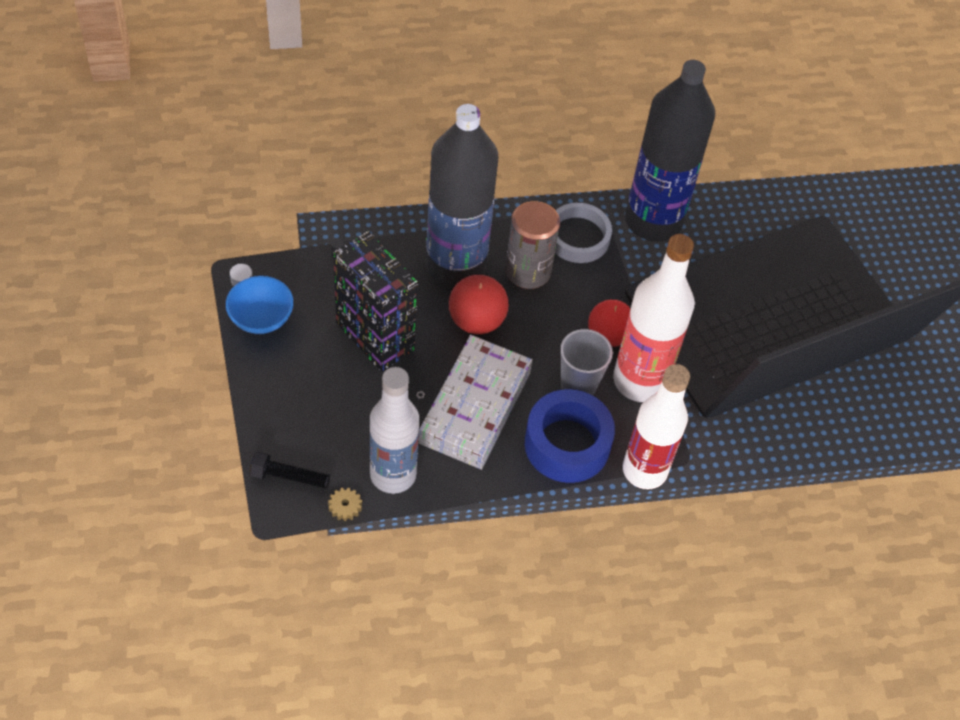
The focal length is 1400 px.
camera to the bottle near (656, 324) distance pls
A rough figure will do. 6 ft.
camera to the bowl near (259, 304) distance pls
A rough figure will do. 6 ft.
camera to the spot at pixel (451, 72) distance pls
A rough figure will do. 10 ft.
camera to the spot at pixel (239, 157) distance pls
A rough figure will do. 10 ft.
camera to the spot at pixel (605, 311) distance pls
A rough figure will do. 6 ft.
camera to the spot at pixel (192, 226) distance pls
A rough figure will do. 10 ft.
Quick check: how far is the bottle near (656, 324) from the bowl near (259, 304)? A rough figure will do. 2 ft.
